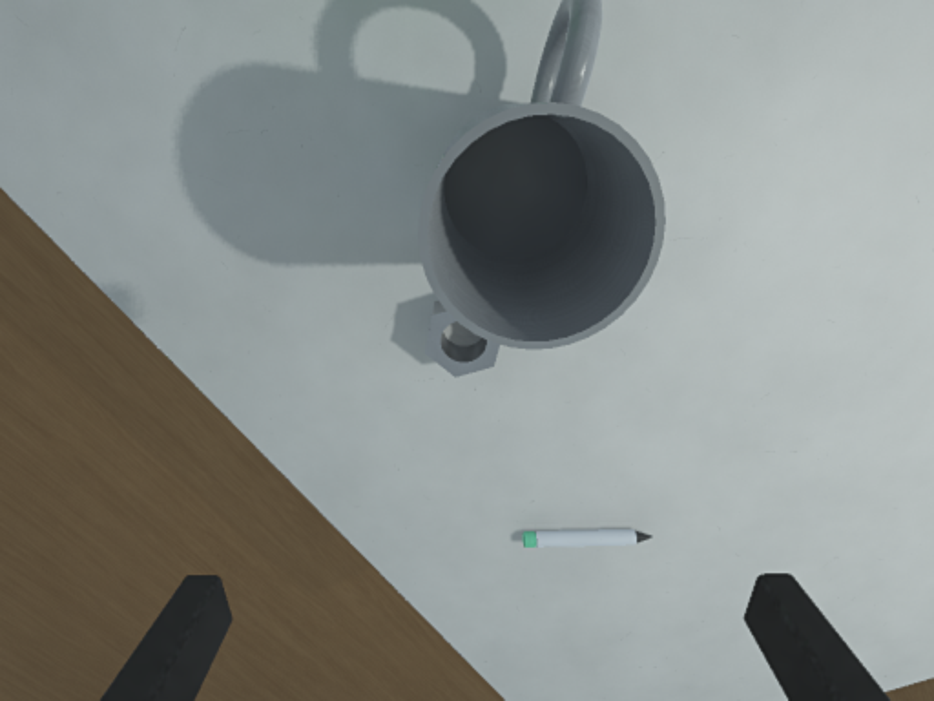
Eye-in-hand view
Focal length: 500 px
the mug sideways correction: 3.4 cm to the right
pixel x=298, y=453 sideways correction: 11.4 cm to the left
the pen sideways correction: 7.6 cm to the right
the nut sideways correction: 1.0 cm to the left
